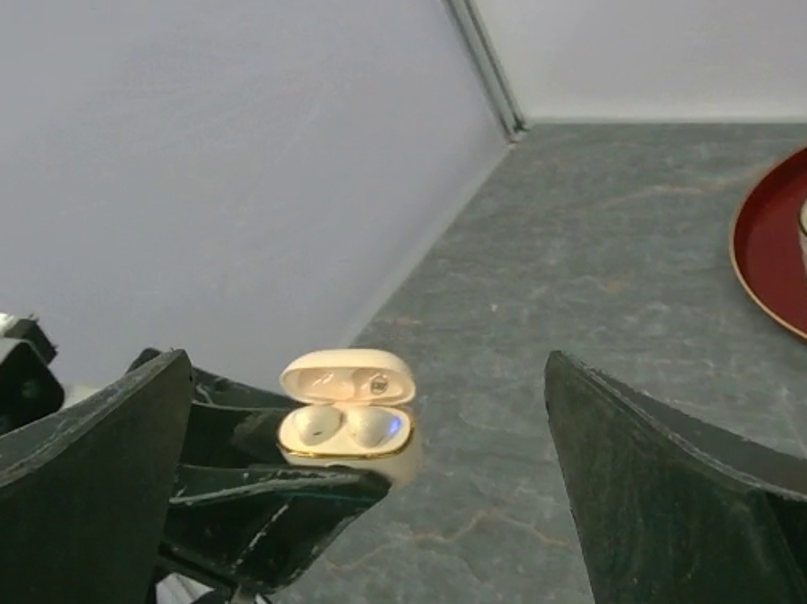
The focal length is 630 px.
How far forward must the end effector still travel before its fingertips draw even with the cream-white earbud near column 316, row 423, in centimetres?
2.9 centimeters ahead.

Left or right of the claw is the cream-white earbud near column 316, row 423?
Hmm, left.

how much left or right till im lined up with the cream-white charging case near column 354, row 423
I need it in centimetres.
It's 0.5 centimeters left.

